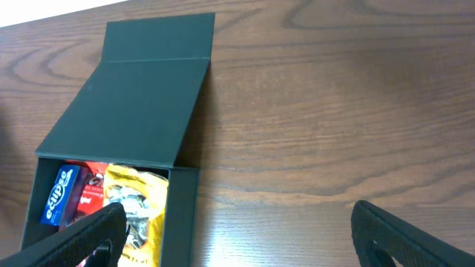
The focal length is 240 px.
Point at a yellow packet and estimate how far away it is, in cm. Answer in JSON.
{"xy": [136, 188], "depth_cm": 28.6}
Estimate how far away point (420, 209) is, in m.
0.273
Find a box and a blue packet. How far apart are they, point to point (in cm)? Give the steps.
Box: pixel (121, 125), depth ≈ 31.3 cm
Blue packet: pixel (70, 182), depth ≈ 31.7 cm
Gap in the image plane ≈ 10.4 cm
Depth gap = 31.7 − 31.3 = 0.4 cm
Total distance = √(gap in the image plane² + depth gap²) = √(10.4² + 0.4²) = 10.4 cm
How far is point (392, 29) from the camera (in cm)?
31.1
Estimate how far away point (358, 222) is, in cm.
9.0
